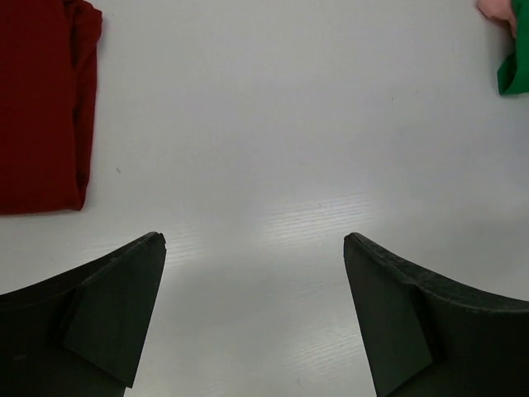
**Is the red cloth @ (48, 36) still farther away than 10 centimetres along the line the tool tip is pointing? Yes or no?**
yes

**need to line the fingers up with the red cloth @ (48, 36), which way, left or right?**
left

